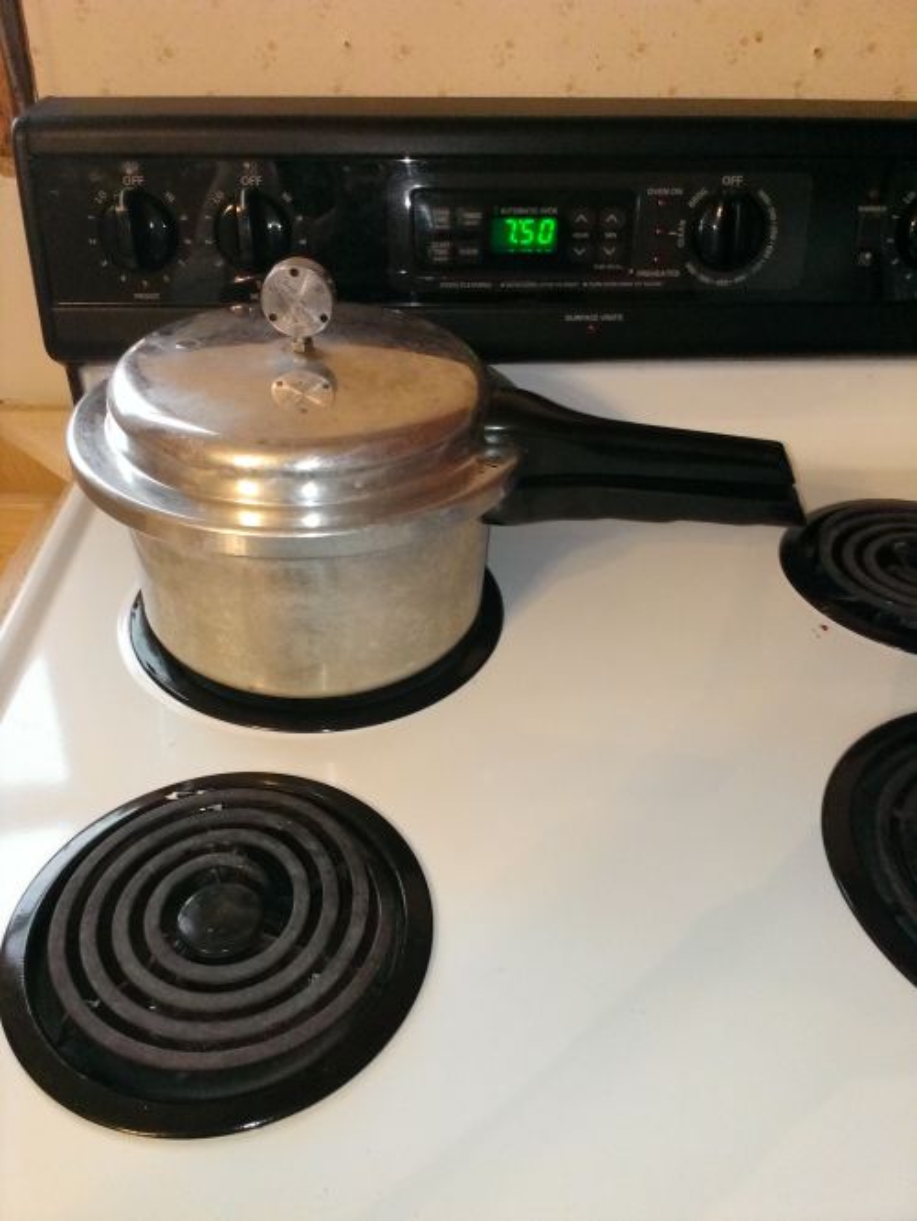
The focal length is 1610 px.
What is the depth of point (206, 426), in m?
0.794
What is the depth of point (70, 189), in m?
0.956
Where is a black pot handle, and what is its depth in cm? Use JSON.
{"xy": [631, 470], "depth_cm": 91.7}
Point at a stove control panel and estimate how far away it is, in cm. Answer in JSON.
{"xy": [600, 233], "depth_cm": 98.7}
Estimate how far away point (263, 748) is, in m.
0.850
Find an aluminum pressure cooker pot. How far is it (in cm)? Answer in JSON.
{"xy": [354, 484], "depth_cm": 78.8}
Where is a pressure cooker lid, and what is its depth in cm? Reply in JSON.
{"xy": [290, 420], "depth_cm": 79.4}
